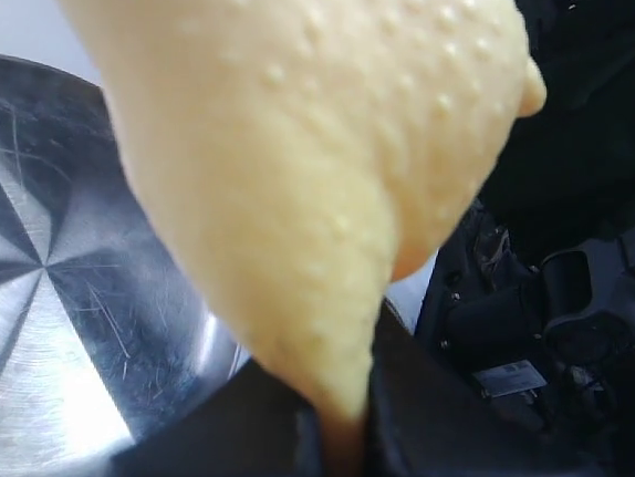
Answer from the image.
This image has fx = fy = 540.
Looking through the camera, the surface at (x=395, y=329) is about 9.8cm away.
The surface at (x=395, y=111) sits 8.0cm from the camera.
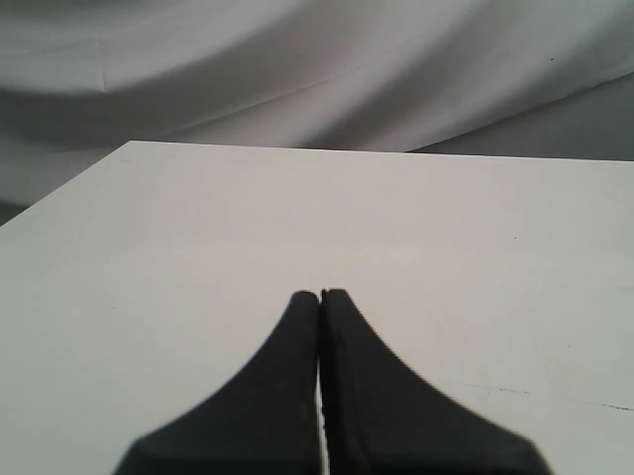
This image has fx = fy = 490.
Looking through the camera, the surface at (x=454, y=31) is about 84.0cm away.
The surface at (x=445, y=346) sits 37.2cm from the camera.
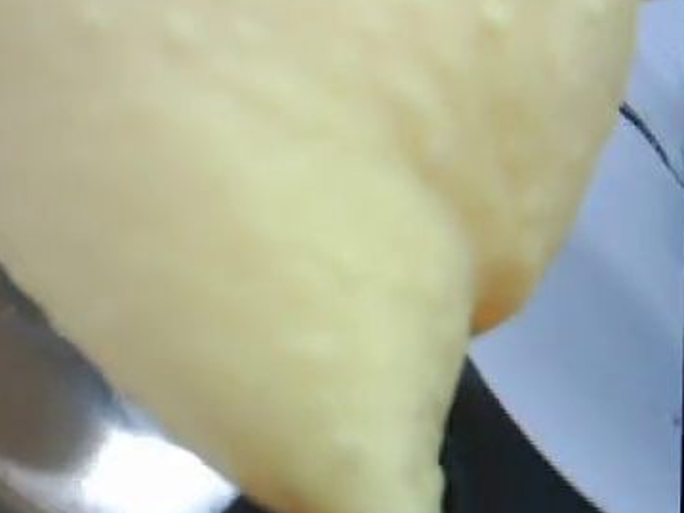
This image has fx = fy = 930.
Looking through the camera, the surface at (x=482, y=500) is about 8.1cm away.
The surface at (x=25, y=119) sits 7.3cm from the camera.
